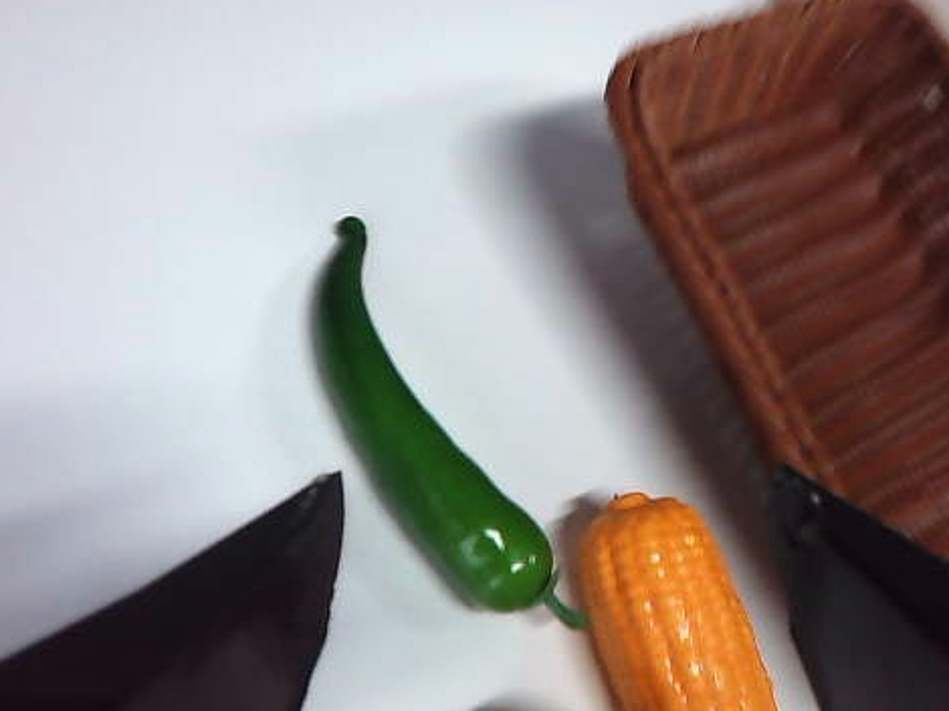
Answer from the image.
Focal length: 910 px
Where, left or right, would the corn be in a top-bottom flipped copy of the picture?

right

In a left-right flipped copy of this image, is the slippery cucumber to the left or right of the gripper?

right

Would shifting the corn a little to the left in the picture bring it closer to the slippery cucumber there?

yes

